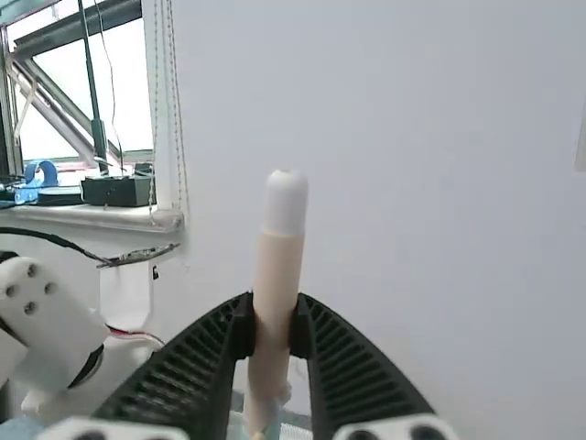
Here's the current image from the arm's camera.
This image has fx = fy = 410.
(1) Could you figure out which of pixel [559, 250] and the pen at [280, 248] is farther away? Reply in plain English.
Solution: The farther one is pixel [559, 250].
(2) 24cm: is pixel [351, 314] farther than that from the camera?
Solution: Yes
(3) How far is pixel [522, 290] from me, looking through this camera in cm? Reply in plain English.
Solution: Roughly 42.8cm from the viewpoint.
(4) Could you estimate how much farther pixel [59, 218] is from the camera than pixel [411, 135] in cm? Reply in plain English.
Solution: The gap is 40.4cm.
(5) Tell me if pixel [41, 149] is beyond 220cm from the camera.
Solution: No
(6) What is the distance between the camera and pixel [376, 285] in cm? Reply in plain English.
Solution: Looks like 50.6cm.
(7) Between pixel [351, 314] and pixel [59, 218], what's the distance in cm? Reply in plain English.
Solution: The distance is about 66.9cm.
